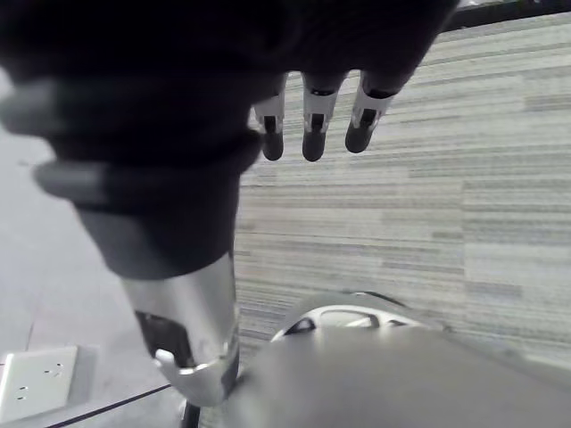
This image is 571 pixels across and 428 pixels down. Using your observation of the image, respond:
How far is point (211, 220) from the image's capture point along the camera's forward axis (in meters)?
0.051

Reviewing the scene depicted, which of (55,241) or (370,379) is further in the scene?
(55,241)

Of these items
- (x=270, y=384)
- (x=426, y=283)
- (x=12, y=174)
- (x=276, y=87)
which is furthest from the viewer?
(x=426, y=283)

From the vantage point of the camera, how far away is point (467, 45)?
60.7cm

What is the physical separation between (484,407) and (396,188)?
0.479m

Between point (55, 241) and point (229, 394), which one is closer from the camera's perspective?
point (229, 394)

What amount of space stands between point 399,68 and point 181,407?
2.356ft

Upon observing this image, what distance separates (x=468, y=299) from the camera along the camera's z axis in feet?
1.603

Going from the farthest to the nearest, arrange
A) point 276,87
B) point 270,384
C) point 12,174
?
point 12,174
point 270,384
point 276,87

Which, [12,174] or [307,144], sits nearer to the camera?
[307,144]

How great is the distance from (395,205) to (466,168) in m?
0.151

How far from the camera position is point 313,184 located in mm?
670

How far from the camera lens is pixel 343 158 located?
0.655 m

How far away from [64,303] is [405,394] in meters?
0.424

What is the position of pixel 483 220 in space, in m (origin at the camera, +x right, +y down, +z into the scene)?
(0.387, -0.006, 0.512)

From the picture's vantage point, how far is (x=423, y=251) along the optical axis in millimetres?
537

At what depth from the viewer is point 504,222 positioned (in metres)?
0.499

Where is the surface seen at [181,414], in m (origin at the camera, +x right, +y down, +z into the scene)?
(-0.215, 0.417, 0.584)

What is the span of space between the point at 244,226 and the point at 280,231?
0.105 metres

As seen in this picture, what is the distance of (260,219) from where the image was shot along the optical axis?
70.0 cm

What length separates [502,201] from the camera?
50.7 cm

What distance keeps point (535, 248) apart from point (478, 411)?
0.456 metres

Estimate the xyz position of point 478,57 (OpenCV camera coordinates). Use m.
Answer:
(0.441, -0.369, 0.591)
